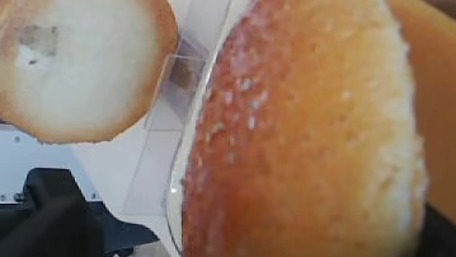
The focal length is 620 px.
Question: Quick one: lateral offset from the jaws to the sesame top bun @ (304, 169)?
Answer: Right: 0.011 meters

